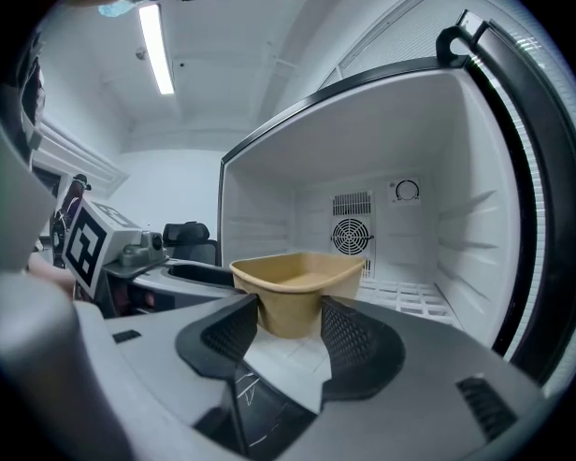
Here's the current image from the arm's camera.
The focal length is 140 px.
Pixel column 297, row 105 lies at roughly 0.140 metres from the camera.
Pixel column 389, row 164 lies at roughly 0.213 metres from the camera.
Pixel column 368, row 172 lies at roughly 0.263 metres from the camera.
